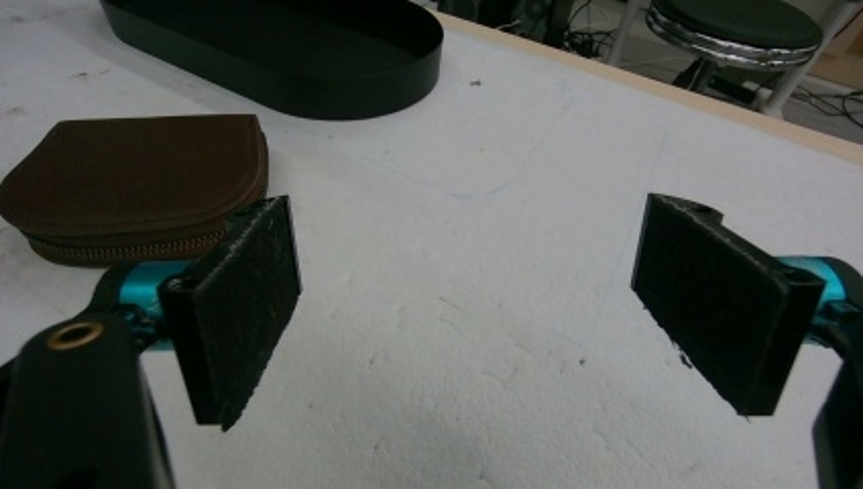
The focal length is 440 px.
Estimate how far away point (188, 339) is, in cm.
6.8
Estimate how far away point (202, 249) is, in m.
0.196
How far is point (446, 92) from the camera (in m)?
0.325
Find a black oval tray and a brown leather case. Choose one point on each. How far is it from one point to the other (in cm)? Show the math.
Black oval tray: at (328, 58), depth ≈ 34.8 cm
Brown leather case: at (121, 194), depth ≈ 18.8 cm
Difference across the image ≈ 13.6 cm
Depth difference = 34.8 - 18.8 = 16.0 cm
Distance = √(difference across the image² + depth difference²) = √(13.6² + 16.0²) = 21.0 cm
